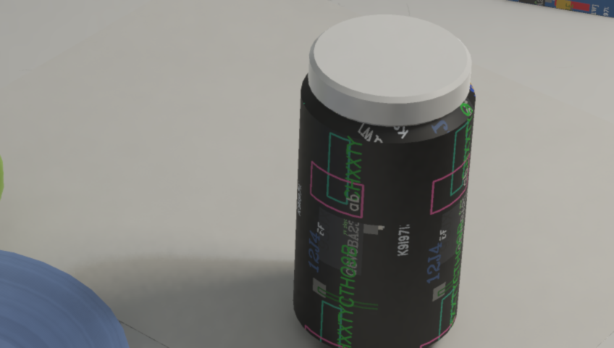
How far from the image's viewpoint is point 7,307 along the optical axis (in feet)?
3.51

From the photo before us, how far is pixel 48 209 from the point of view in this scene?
3.768 ft

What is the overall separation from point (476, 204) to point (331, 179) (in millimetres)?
171

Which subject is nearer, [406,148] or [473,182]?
[406,148]

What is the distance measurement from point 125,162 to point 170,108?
5.4 centimetres

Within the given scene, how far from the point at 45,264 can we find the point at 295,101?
0.21m

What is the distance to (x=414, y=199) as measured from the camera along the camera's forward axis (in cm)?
100.7

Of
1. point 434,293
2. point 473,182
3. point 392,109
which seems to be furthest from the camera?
point 473,182

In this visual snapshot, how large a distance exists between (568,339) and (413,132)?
149mm

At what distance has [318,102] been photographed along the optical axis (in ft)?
3.30

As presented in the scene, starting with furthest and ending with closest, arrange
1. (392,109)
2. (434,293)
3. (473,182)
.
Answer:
(473,182), (434,293), (392,109)

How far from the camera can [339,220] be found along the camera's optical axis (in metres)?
1.02

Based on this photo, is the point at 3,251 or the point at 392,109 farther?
the point at 3,251

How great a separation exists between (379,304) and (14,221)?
20.4 centimetres

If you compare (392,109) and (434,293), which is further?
(434,293)

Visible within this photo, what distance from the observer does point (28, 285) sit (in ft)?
3.52

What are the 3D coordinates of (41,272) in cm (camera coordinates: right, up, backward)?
(-12.1, -4.5, -107.6)

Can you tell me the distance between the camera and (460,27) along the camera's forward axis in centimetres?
130.0

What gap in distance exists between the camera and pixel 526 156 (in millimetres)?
1199

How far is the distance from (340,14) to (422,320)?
0.989 feet

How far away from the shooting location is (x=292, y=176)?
1.18m

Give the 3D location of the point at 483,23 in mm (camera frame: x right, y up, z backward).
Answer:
(98, 83, -1305)

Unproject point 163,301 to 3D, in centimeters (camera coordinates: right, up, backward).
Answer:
(-6.6, -5.9, -109.2)
